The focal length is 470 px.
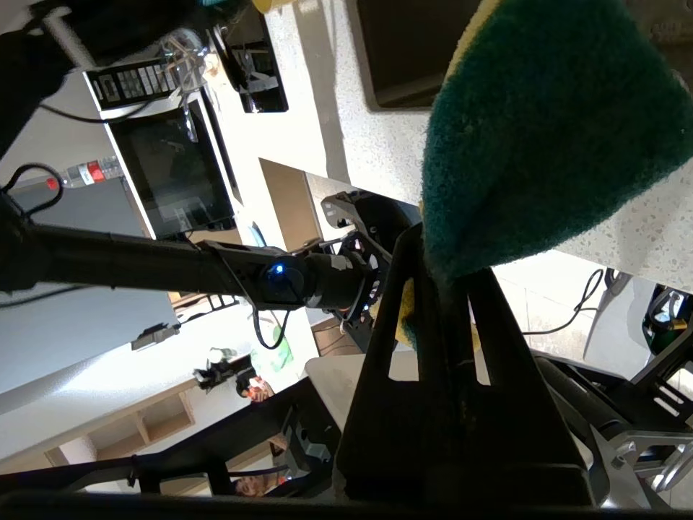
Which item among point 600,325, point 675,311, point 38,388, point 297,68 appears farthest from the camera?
point 38,388

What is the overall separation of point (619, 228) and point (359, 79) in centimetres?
34.5

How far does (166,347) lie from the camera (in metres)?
3.319

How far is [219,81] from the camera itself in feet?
3.723

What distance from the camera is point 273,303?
25.65 inches

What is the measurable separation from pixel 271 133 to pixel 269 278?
39.8cm

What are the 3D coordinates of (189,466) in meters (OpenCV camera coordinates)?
(-0.120, 0.159, 0.369)

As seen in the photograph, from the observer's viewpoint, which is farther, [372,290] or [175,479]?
[372,290]

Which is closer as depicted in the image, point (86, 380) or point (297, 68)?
point (297, 68)

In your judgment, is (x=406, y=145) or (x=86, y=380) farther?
(x=86, y=380)

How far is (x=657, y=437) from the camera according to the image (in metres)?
0.576

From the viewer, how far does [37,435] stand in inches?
117.63

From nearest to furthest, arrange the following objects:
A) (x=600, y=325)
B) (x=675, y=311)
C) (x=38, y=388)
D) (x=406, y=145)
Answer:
1. (x=406, y=145)
2. (x=675, y=311)
3. (x=600, y=325)
4. (x=38, y=388)

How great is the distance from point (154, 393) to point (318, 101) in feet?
10.198

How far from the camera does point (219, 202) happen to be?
1.531 metres

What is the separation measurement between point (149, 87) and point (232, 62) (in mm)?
429

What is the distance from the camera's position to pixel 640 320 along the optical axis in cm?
98.3

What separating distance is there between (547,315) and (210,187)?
1.212 meters

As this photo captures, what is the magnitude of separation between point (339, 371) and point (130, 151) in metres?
1.166

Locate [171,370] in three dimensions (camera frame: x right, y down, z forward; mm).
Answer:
(-1191, 758, 3321)

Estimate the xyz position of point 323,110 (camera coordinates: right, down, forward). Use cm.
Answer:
(-3.1, -20.6, 64.9)

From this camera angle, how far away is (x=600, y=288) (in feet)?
3.576

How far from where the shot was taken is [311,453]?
356 mm
